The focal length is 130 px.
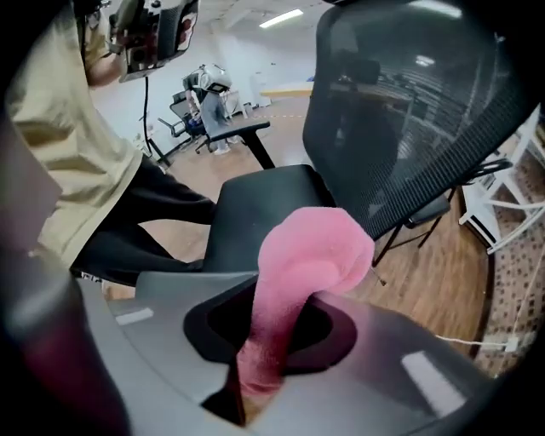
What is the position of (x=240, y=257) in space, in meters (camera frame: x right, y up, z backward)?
(-0.100, -0.130, -0.366)

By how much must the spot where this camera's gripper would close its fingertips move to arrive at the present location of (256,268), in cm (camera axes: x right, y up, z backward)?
(-4.0, -9.8, -22.9)

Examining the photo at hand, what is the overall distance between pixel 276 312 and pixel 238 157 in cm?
180.3

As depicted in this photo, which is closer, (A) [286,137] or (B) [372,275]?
(B) [372,275]

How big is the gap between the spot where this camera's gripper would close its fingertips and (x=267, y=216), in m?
0.33

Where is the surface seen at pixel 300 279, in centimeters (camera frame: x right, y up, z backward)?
(1.4, -3.6, -6.5)

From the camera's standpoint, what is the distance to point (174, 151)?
106.76 inches

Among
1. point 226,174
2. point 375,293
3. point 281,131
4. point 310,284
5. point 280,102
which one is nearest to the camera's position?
point 310,284

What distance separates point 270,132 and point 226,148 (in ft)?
2.47

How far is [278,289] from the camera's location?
2.58 inches

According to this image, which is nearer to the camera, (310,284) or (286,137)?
(310,284)

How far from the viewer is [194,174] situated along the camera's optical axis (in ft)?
5.33

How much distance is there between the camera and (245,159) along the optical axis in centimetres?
152.7

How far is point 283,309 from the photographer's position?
0.06 m

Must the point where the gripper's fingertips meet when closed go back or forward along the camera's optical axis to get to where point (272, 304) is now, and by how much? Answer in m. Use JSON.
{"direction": "back", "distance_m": 0.042}

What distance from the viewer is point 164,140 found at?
2384 millimetres

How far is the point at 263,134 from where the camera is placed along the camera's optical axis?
1.91 metres

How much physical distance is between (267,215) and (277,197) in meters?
0.08

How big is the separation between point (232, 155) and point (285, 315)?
1945 millimetres

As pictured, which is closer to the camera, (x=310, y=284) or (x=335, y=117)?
(x=310, y=284)

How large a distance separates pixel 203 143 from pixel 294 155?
69.37 inches

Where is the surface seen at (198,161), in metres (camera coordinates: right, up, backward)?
(-1.242, 0.874, -1.858)

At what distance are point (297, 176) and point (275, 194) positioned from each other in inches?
4.93

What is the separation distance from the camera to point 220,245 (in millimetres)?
403

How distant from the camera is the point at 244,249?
1.244 feet

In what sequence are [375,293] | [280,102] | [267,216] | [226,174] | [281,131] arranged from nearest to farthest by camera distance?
1. [267,216]
2. [375,293]
3. [226,174]
4. [281,131]
5. [280,102]

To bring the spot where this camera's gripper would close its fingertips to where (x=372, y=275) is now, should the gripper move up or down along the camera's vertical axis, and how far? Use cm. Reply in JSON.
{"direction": "down", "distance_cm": 31.1}
